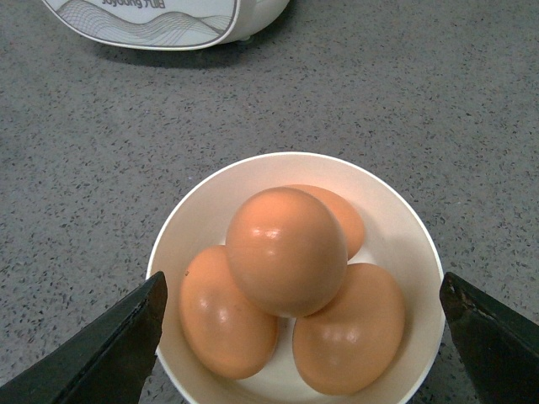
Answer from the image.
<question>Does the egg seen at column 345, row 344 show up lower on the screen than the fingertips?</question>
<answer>yep</answer>
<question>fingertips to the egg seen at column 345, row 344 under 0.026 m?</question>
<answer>nope</answer>
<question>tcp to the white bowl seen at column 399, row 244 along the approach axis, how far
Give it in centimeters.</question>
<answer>4.2 cm</answer>
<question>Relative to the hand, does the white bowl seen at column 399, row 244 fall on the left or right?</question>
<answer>right</answer>
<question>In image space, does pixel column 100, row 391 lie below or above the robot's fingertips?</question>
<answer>below</answer>
